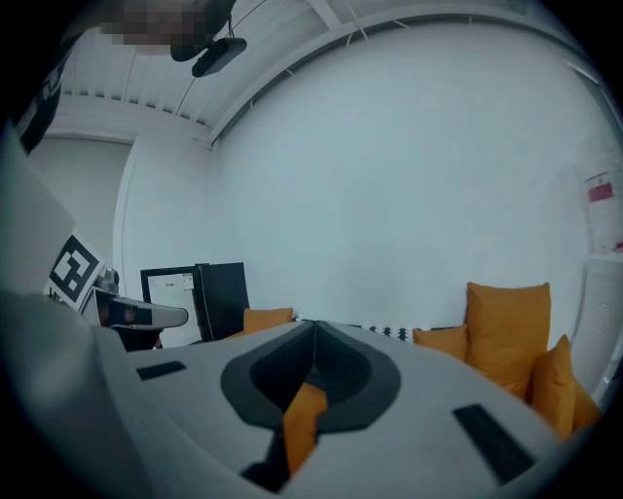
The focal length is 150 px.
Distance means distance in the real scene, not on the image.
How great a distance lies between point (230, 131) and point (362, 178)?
1.850 m

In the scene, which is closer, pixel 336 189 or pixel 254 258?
pixel 336 189

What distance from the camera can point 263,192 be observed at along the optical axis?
3.191ft

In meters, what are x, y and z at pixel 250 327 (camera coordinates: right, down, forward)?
(-0.390, 0.476, 0.806)

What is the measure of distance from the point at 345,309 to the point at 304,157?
86.1 cm

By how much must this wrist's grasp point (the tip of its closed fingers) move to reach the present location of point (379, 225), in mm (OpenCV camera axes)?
(279, -158, 473)

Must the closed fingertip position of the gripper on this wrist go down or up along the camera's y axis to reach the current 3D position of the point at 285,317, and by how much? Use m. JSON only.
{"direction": "down", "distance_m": 0.317}

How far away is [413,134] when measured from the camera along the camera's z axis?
0.468 metres

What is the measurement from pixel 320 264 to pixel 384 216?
1.222 feet

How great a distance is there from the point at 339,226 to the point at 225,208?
47.37 inches

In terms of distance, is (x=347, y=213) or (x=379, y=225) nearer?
(x=379, y=225)

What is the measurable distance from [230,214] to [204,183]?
754mm

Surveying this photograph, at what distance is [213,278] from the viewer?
910 millimetres

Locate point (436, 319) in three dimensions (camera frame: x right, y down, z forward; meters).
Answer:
(0.488, 0.273, 0.454)

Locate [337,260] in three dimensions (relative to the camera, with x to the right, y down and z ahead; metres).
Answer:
(0.110, 0.048, 0.688)

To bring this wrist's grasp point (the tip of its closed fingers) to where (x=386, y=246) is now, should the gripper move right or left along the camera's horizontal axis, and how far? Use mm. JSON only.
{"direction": "right", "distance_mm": 306}

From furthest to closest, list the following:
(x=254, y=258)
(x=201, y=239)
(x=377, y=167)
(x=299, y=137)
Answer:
1. (x=201, y=239)
2. (x=254, y=258)
3. (x=299, y=137)
4. (x=377, y=167)

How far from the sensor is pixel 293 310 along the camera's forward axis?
84.7 cm

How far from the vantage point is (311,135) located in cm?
74.9

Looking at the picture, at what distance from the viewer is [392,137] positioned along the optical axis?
20.36 inches

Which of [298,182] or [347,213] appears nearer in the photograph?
[347,213]

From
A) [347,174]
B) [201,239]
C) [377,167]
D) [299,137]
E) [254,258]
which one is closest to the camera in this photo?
[377,167]

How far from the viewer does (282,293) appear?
0.890 meters

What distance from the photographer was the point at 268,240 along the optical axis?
950mm

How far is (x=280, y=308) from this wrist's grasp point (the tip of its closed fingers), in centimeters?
79.1

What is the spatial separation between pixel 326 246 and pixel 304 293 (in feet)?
0.983

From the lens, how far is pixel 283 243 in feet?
2.866
